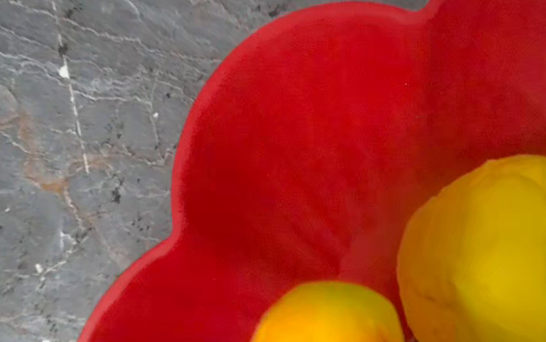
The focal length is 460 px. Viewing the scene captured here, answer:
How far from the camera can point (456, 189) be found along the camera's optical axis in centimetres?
13.0

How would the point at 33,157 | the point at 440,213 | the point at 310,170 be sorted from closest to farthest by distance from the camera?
the point at 440,213, the point at 310,170, the point at 33,157

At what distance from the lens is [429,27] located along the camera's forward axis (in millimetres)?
132

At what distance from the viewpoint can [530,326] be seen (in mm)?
96

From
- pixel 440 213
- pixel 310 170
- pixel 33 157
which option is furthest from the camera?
pixel 33 157

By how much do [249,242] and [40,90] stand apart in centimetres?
10.0

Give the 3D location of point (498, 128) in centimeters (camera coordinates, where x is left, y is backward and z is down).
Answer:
(-7.7, -15.1, -1.3)

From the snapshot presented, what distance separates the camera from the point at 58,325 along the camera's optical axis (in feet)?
0.56

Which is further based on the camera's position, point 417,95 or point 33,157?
point 33,157

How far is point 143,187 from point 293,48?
0.260 ft

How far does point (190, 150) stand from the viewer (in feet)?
0.41

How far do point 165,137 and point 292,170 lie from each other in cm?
5.8

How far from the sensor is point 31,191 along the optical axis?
180 mm

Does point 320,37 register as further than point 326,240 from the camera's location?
No

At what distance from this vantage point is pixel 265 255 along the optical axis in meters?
0.15

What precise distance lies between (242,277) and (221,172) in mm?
32

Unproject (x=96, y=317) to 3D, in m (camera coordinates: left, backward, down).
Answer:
(0.045, -0.121, 0.036)

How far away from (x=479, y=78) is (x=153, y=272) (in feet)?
0.37

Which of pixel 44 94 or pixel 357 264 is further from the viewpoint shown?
pixel 44 94

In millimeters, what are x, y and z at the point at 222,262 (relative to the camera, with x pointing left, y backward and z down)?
(14, -135, 26)

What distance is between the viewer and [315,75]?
0.14 meters

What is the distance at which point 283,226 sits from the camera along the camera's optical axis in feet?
0.49
